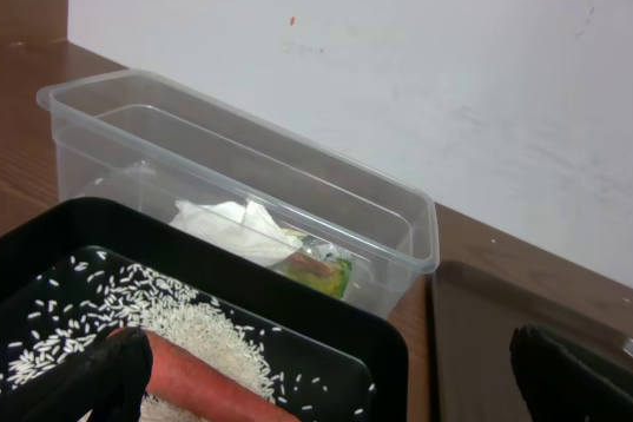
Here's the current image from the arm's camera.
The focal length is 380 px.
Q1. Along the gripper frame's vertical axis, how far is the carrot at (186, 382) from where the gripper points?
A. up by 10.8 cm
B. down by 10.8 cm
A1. B

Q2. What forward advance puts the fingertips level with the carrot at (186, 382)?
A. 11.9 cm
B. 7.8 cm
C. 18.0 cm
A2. B

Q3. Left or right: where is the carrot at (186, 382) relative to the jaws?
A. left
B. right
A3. A

